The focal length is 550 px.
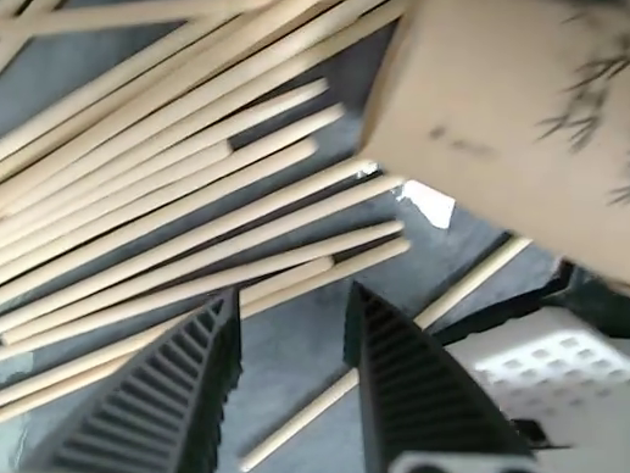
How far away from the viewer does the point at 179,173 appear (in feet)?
0.616

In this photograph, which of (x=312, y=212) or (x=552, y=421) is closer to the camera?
(x=312, y=212)

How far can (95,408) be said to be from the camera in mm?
90

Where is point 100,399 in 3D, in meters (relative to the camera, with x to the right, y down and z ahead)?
(-0.036, 0.027, 0.092)

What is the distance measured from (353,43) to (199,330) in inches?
4.25

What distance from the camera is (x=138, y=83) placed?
0.175 meters

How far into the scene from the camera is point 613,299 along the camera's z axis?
0.222 m

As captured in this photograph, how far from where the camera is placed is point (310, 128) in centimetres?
18.3

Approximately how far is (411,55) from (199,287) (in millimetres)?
122

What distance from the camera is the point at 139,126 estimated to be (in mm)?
181

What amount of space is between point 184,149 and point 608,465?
18.8 cm

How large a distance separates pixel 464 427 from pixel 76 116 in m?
0.154

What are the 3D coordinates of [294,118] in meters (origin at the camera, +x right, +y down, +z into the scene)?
(-0.007, -0.040, 0.184)

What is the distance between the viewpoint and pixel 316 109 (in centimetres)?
18.4

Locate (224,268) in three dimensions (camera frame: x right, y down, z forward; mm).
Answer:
(-34, 12, 209)

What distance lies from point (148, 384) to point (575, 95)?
106mm

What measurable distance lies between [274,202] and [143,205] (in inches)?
1.84

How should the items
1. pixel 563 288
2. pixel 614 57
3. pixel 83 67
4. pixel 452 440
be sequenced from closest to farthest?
pixel 452 440 → pixel 614 57 → pixel 83 67 → pixel 563 288

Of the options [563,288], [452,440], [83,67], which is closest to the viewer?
[452,440]

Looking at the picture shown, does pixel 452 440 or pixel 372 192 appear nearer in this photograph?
pixel 452 440

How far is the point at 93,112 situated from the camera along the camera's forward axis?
0.586 feet

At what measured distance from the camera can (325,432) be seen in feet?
0.815

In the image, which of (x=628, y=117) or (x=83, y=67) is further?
(x=83, y=67)
